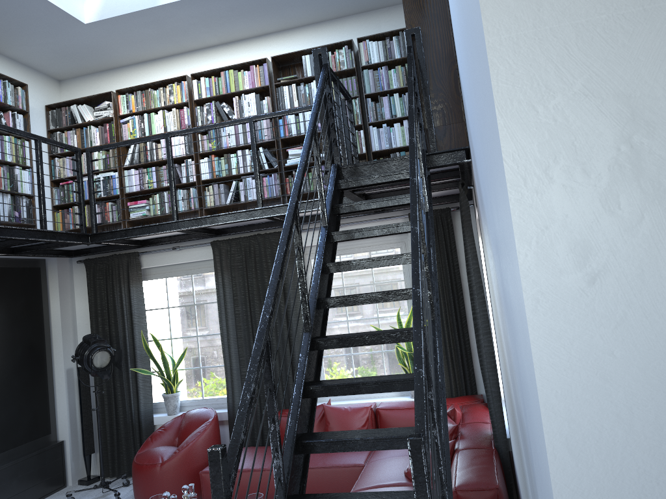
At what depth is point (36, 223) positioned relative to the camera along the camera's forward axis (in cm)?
569

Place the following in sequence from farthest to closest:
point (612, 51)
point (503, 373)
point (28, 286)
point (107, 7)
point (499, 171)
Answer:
point (28, 286), point (107, 7), point (503, 373), point (499, 171), point (612, 51)

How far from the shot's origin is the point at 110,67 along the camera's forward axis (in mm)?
6591

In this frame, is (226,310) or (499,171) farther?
(226,310)

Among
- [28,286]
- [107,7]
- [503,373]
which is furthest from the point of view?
[28,286]

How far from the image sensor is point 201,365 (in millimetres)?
6262

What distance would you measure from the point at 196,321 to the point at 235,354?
2.21 ft

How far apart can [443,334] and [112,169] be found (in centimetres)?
387

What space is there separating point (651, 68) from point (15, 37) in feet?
20.0

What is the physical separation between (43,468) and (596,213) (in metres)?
6.36

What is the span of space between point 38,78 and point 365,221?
4030 mm

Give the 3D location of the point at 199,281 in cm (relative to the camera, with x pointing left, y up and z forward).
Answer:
(147, -60, 634)

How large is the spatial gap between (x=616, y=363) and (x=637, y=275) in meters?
0.15

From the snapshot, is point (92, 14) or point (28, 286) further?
point (28, 286)

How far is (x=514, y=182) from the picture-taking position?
1039 millimetres

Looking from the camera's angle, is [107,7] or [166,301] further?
[166,301]

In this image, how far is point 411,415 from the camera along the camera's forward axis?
5.15 metres

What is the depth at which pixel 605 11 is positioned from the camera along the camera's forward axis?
1022 millimetres

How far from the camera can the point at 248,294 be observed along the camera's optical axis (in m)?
5.93

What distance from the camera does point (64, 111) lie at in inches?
253

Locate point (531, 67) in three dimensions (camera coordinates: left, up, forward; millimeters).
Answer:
(-361, 289, 1046)

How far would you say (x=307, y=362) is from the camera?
2482 millimetres

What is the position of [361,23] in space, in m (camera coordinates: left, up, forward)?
(-0.29, 2.10, 5.96)
